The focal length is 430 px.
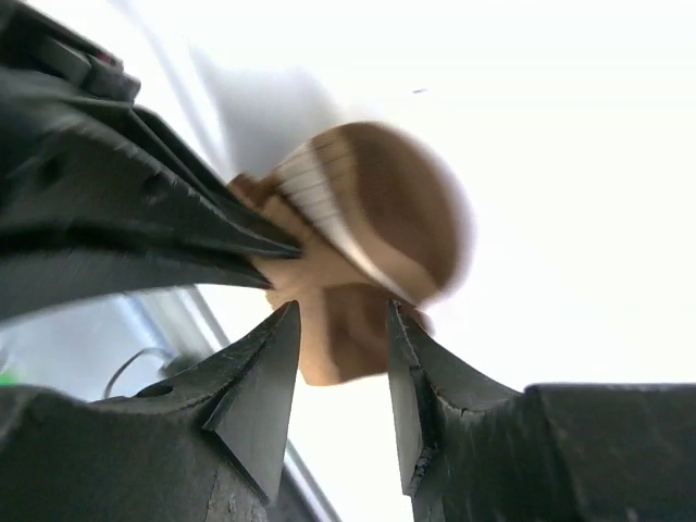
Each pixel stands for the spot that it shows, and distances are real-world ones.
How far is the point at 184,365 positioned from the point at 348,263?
210mm

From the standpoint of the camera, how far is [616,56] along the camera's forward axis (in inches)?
4.66

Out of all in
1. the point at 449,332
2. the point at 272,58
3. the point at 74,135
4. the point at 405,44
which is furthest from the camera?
the point at 449,332

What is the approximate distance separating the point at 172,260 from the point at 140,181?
0.107ft

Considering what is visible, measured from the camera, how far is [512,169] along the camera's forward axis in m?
0.147

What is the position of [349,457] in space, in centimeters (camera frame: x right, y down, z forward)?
(-0.5, 13.6, 29.1)

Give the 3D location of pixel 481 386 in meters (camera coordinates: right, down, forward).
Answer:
(0.022, 0.023, 0.077)

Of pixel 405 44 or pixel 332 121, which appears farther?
pixel 332 121

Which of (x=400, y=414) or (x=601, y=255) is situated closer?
(x=400, y=414)

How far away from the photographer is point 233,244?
0.479 ft

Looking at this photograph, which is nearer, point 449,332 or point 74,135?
point 74,135

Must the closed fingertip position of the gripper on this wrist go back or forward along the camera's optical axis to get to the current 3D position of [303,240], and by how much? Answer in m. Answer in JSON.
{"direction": "forward", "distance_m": 0.029}

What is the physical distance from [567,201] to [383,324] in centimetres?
8.2

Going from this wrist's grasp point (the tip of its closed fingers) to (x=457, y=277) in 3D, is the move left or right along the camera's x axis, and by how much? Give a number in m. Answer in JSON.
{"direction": "right", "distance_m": 0.046}

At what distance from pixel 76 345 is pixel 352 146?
0.396 metres

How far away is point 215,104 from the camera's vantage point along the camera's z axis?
19.3cm

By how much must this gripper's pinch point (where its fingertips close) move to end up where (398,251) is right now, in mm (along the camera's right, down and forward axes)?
(22, -21, 20)

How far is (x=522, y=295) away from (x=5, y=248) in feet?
0.530

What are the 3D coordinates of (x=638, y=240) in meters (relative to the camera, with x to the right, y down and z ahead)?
(0.093, -0.006, 0.140)

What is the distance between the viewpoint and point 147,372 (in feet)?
1.185

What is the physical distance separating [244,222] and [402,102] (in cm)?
7.2

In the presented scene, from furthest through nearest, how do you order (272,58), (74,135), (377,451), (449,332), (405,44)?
(377,451) > (449,332) > (272,58) > (405,44) > (74,135)

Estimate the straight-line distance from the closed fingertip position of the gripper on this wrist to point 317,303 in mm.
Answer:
25

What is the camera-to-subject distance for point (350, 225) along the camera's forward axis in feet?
0.558

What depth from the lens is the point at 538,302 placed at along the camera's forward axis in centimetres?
16.8

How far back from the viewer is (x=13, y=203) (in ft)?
0.256

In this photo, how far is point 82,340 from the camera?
0.405 metres
